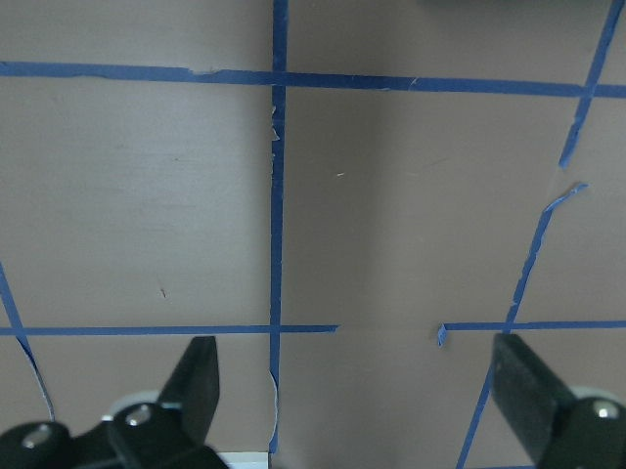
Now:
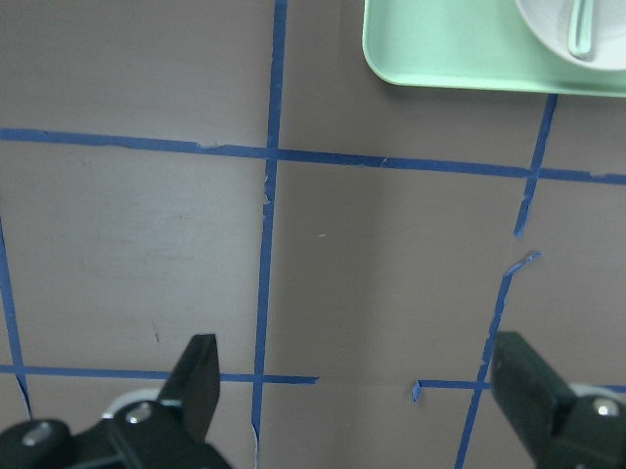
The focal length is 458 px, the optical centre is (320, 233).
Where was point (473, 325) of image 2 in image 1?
[507, 265]
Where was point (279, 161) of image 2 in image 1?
[288, 88]
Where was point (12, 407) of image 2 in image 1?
[16, 369]
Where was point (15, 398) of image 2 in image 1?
[18, 359]
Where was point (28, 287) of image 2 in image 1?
[13, 245]
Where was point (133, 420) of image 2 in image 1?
on the gripper
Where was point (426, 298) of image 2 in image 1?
[457, 239]
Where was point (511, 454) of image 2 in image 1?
hidden
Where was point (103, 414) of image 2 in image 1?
[113, 371]
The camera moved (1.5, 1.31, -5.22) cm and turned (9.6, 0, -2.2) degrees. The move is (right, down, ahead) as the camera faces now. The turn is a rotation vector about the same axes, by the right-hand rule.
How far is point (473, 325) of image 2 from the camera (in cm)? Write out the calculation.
Same point in image 1: (507, 265)
Lens distortion: small
Without the rotation = (507, 265) rotated by (-9.6, 0, 2.2) degrees = (509, 351)
Disparity in x = 509 - 473 = 36 px
Pixels from centre = 509 - 320 = 189 px
Depth = (focal length · move right - pixels from centre · move ahead) / disparity = (458 · 1.5 - 189 · (-5.22)) / 36 = (687 - (-986.58)) / 36 = 1673.58 / 36 = 46.5 cm
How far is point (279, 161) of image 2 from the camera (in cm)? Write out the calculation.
Same point in image 1: (288, 88)
Lens distortion: small
Without the rotation = (288, 88) rotated by (-9.6, 0, 2.2) degrees = (293, 168)
Disparity in x = 293 - 279 = 14 px
Pixels from centre = 293 - 320 = -27 px
Depth = (focal length · move right - pixels from centre · move ahead) / disparity = (458 · 1.5 - (-27) · (-5.22)) / 14 = (687 - 140.94) / 14 = 546.06 / 14 = 39.0 cm
